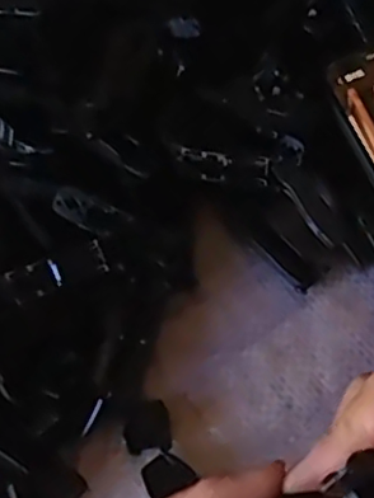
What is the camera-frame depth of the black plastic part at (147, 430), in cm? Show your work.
Opposite edges: (139, 401), (139, 455)
Physical size across the view ≈ 2.3 cm
Size in the image = 455 - 401 = 54 px
Focal length ≈ 740 px
Distance = focal length × physical size / size in the image = 740 × 2.3 / 54 = 31.5 cm
